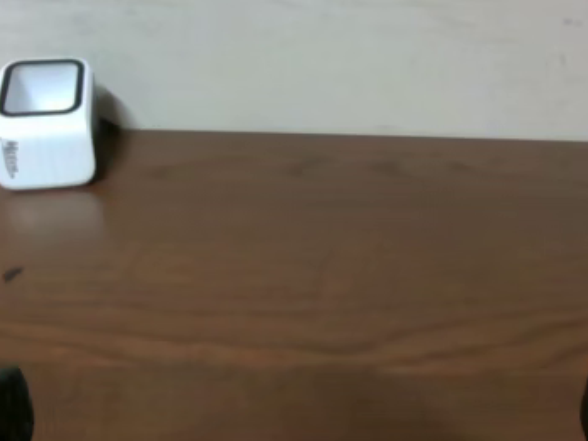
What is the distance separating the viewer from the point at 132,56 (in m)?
0.573

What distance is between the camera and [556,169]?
1.778ft

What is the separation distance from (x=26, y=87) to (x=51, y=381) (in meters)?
0.311

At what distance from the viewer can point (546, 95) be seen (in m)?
0.584

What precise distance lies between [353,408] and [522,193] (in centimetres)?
29.8

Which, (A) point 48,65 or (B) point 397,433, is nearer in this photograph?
(B) point 397,433

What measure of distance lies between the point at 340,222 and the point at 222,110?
225 millimetres

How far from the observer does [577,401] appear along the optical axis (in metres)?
0.300

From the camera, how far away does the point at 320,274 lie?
0.393m

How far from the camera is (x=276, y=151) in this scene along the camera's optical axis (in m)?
0.570

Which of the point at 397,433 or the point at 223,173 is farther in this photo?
the point at 223,173

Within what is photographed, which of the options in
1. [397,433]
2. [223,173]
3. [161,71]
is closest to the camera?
[397,433]

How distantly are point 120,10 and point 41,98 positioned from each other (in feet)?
0.408

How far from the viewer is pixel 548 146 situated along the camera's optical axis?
590 mm

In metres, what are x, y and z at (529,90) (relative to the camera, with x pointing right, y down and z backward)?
(0.252, -0.140, -0.581)

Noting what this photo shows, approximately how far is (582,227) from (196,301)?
319 mm

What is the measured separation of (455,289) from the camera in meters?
0.380

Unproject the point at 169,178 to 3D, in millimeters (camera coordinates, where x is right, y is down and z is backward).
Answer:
(-116, -40, -515)

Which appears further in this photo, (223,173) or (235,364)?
(223,173)

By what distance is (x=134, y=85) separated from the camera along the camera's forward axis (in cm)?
58.9

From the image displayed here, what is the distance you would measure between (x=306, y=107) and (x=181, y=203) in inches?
7.79

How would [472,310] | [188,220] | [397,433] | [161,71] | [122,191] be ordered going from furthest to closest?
[161,71]
[122,191]
[188,220]
[472,310]
[397,433]

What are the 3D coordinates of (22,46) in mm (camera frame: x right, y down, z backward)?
(-284, -182, -569)
